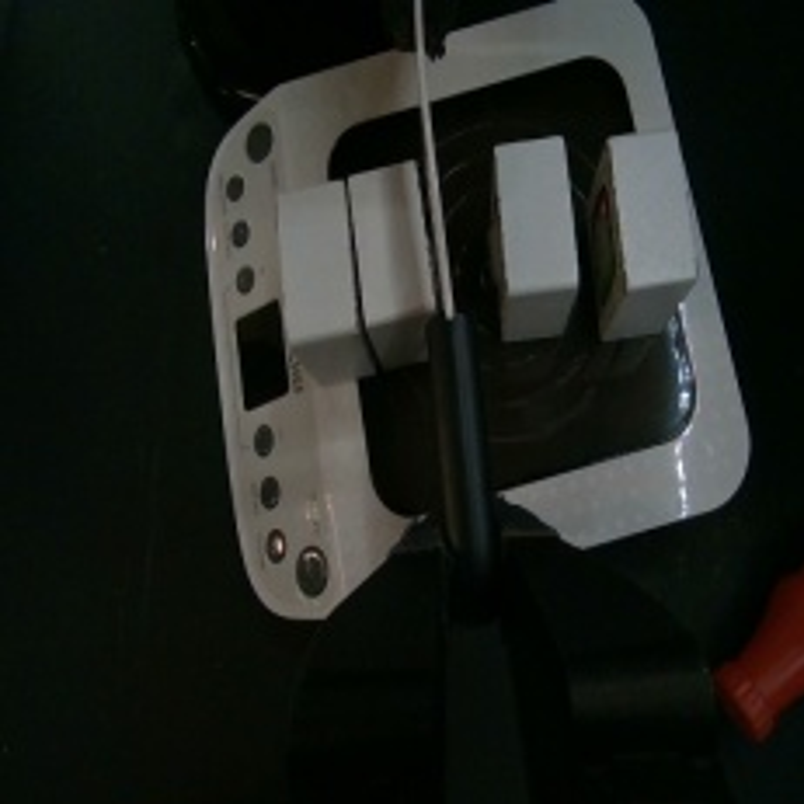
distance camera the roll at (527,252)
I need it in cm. 16.3
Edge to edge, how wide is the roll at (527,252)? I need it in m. 0.023
